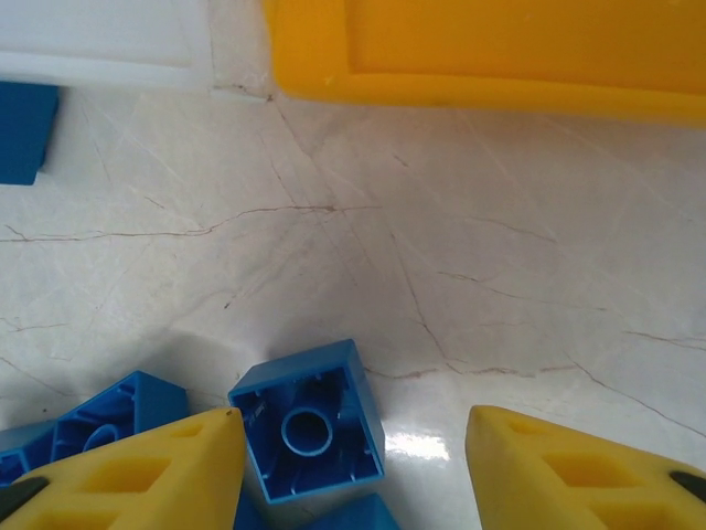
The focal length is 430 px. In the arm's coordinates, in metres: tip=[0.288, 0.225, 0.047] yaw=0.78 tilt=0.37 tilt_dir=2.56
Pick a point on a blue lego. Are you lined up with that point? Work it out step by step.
Blue lego: at (314, 433)
Spot straight below the gripper: (359, 404)
Offset right in the image ≈ -0.011 m
Offset up in the image ≈ -0.010 m
Image right, in the arm's axes = (cos(yaw), sin(yaw)) = (cos(0.78), sin(0.78)) = (0.711, 0.703)
Image up, in the arm's axes = (-sin(yaw), cos(yaw)) = (-0.703, 0.711)
Move = offset right × image right + offset up × image up = -0.011 × (0.711, 0.703) + (-0.010) × (-0.703, 0.711) = (-0.001, -0.015) m
Target = tip + move = (0.288, 0.225) + (-0.001, -0.015) = (0.287, 0.210) m
Distance to move = √((-0.001)² + (-0.015)²) = 0.015 m
Lined up (within 0.02 m)? 0.015 < 0.02, so yes
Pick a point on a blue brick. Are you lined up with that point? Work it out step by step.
Blue brick: at (140, 402)
Spot straight below the gripper: (359, 404)
Offset right in the image ≈ -0.059 m
Offset up in the image ≈ -0.003 m
Image right, in the arm's axes = (cos(yaw), sin(yaw)) = (cos(0.78), sin(0.78)) = (0.711, 0.703)
Image up, in the arm's axes = (-sin(yaw), cos(yaw)) = (-0.703, 0.711)
Move = offset right × image right + offset up × image up = -0.059 × (0.711, 0.703) + (-0.003) × (-0.703, 0.711) = (-0.040, -0.044) m
Target = tip + move = (0.288, 0.225) + (-0.040, -0.044) = (0.248, 0.181) m
Distance to move = √((-0.040)² + (-0.044)²) = 0.059 m
Lined up (within 0.02 m)? 0.059 ≥ 0.02, so no
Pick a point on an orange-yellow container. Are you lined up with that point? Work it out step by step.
Orange-yellow container: at (603, 57)
Spot straight below the gripper: (359, 404)
Offset right in the image ≈ 0.046 m
Offset up in the image ≈ 0.073 m
Image right, in the arm's axes = (cos(yaw), sin(yaw)) = (cos(0.78), sin(0.78)) = (0.711, 0.703)
Image up, in the arm's axes = (-sin(yaw), cos(yaw)) = (-0.703, 0.711)
Move = offset right × image right + offset up × image up = 0.046 × (0.711, 0.703) + 0.073 × (-0.703, 0.711) = (-0.019, 0.084) m
Target = tip + move = (0.288, 0.225) + (-0.019, 0.084) = (0.269, 0.309) m
Distance to move = √((-0.019)² + 0.084²) = 0.086 m
Lined up (within 0.02 m)? 0.086 ≥ 0.02, so no
